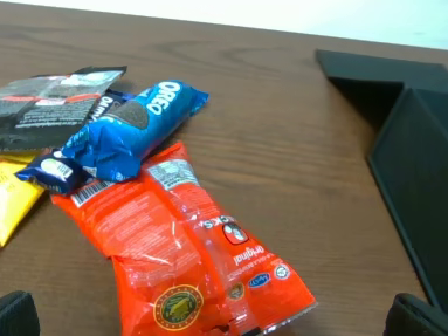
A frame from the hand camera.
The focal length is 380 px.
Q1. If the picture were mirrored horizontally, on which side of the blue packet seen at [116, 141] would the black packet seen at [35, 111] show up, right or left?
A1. right

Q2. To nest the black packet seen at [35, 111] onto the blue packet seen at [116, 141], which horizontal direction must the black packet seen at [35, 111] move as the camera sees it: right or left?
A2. right

